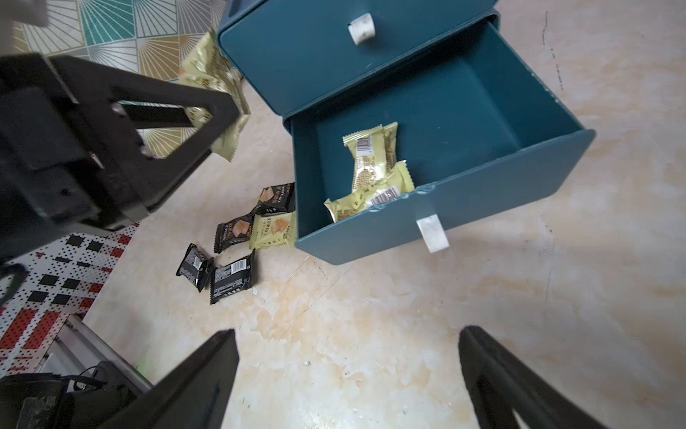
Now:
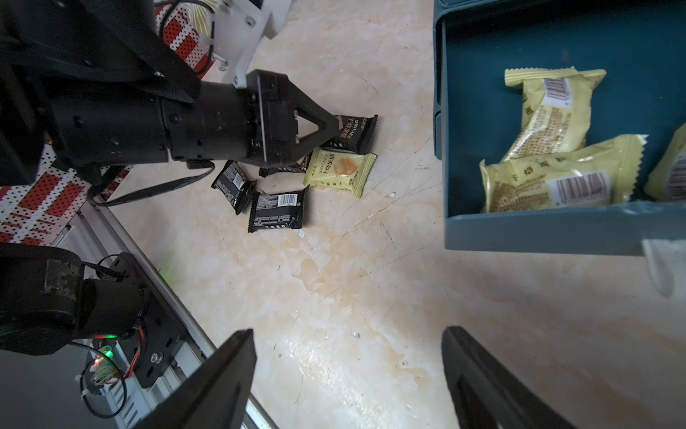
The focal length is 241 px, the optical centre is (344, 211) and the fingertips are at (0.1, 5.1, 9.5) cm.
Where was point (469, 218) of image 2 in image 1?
[314, 235]
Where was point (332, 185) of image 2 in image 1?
[273, 243]
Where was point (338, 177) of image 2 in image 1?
[274, 235]
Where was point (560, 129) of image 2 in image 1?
[371, 167]
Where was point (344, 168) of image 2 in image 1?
[279, 227]
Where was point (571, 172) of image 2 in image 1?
[376, 192]
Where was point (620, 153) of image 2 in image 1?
[398, 173]
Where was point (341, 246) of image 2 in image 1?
[286, 291]
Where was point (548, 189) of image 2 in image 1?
[367, 206]
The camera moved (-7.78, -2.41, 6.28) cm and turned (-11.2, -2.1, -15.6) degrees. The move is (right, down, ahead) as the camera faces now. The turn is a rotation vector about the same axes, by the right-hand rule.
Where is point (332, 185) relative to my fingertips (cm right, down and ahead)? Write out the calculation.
In image 1: (273, 243)
Lens distortion: small
Without the rotation = (273, 243) rotated by (11.2, 2.1, 15.6) degrees = (283, 177)
Parallax in x = 283 - 332 = -49 px
Pixels from centre = 283 - 344 = -61 px
Depth = (focal length * move right - pixels from centre * move ahead) / parallax = (241 * (-7.78) - (-61) * 6.28) / (-49) = (-1874.98 - (-383.08)) / (-49) = -1491.9 / (-49) = 30.4 cm
Right of the camera ~ -1.5 cm
Down from the camera ~ -3.1 cm
Offset = (right, down, depth) - fingertips = (-1.5, -3.1, 30.4) - (0.1, 5.1, 9.5) = (-1.6, -8.2, 20.9) cm
Between the fingers? no
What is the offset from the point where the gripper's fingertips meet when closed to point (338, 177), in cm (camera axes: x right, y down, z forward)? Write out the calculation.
In image 1: (274, 235)
Lens distortion: small
Without the rotation = (274, 235) rotated by (11.2, 2.1, 15.6) degrees = (285, 170)
Parallax in x = 285 - 338 = -53 px
Pixels from centre = 285 - 344 = -59 px
Depth = (focal length * move right - pixels from centre * move ahead) / parallax = (241 * (-7.78) - (-59) * 6.28) / (-53) = (-1874.98 - (-370.52)) / (-53) = -1504.46 / (-53) = 28.4 cm
Right of the camera ~ -0.7 cm
Down from the camera ~ -3.7 cm
Offset = (right, down, depth) - fingertips = (-0.7, -3.7, 28.4) - (0.1, 5.1, 9.5) = (-0.8, -8.8, 18.9) cm
Between the fingers? no
